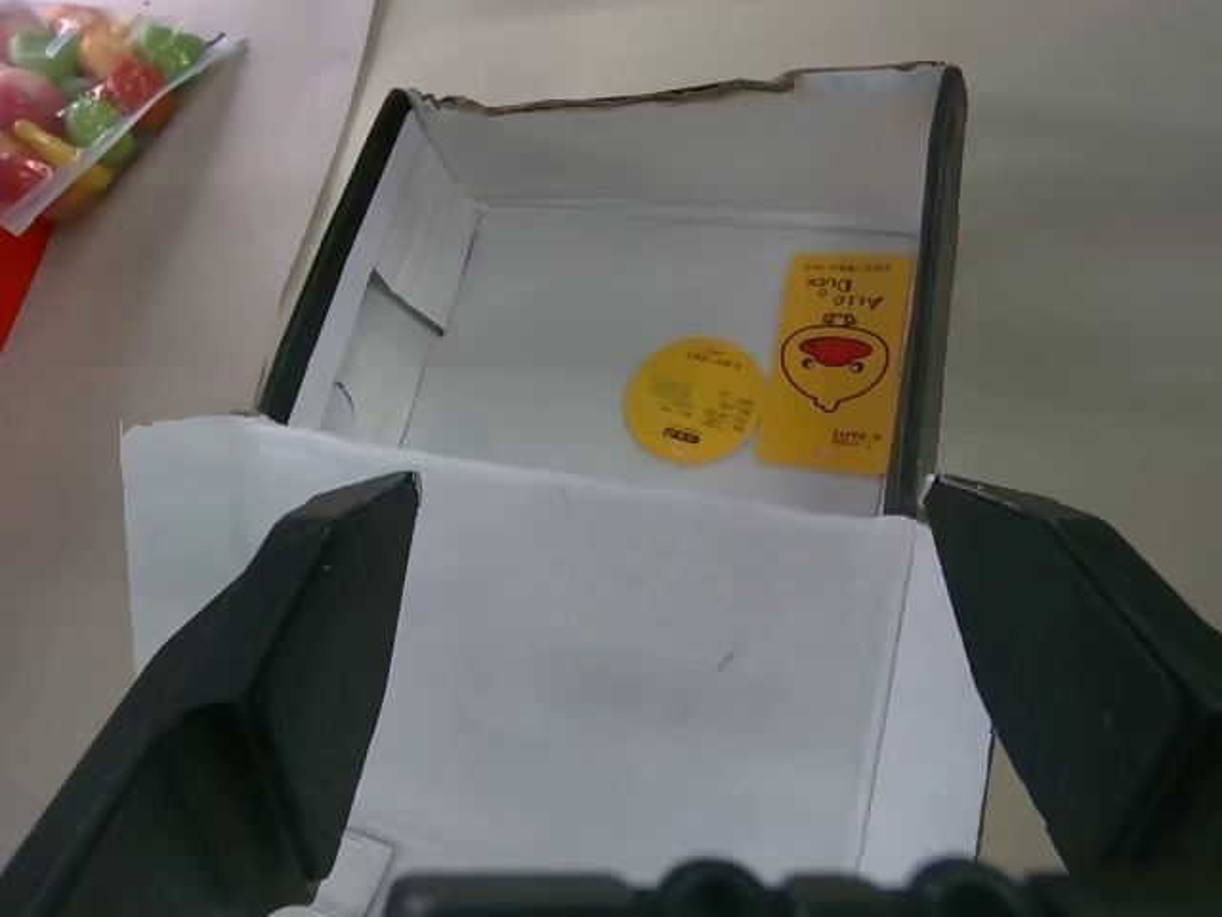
Operator: Not the length, the width: how wide is the round yellow sticker at pixel [697, 400]? Report lengths in millimetres. Leave out the unit.
Robot: 44
Operator: What's the depth of the yellow duck label at pixel [835, 365] in this frame? Report lengths in millimetres. Leave out the unit.
Robot: 231
